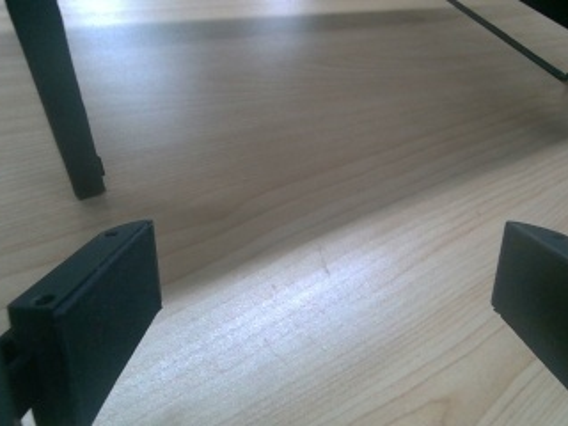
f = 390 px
The surface at x=565, y=125 has a depth from the camera of twelve inches.
The black shelf leg at pixel x=59, y=98 and the surface at x=315, y=276 differ in depth, and the closer of them is the black shelf leg at pixel x=59, y=98.
The surface at x=119, y=102 lies at roughly nine inches from the camera.
The distance from the camera to the surface at x=474, y=20 is sixteen inches.
Ranking the surface at x=93, y=102 and the surface at x=451, y=20 by depth, the farther comes out as the surface at x=451, y=20.
Going straight from the surface at x=315, y=276 to the surface at x=121, y=169 covers four inches.
By my estimate, the surface at x=121, y=169 is seven inches from the camera.
The estimated distance from the surface at x=565, y=125 to the black shelf leg at pixel x=59, y=98 is thirteen inches.
